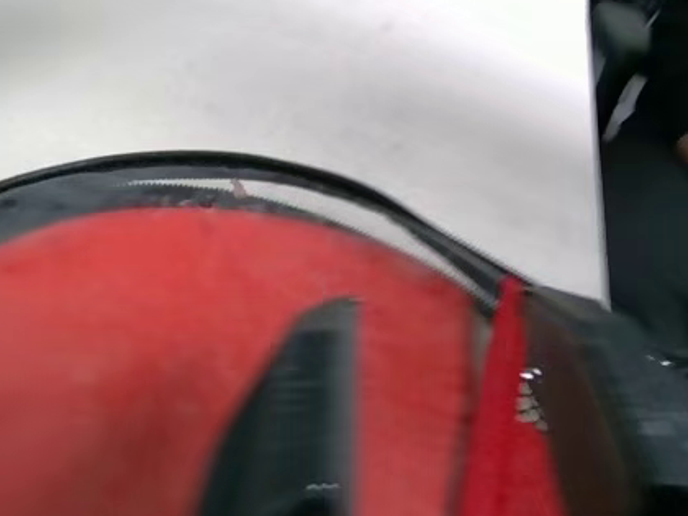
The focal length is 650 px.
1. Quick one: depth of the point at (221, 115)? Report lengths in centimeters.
27.5 centimeters.
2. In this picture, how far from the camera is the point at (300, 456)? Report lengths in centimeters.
6.9 centimeters.
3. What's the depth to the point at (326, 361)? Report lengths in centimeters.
8.3 centimeters.
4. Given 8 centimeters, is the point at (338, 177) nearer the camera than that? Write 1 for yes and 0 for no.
0
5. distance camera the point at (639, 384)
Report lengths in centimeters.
7.3 centimeters.
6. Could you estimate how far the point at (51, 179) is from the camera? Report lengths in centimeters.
17.6 centimeters.
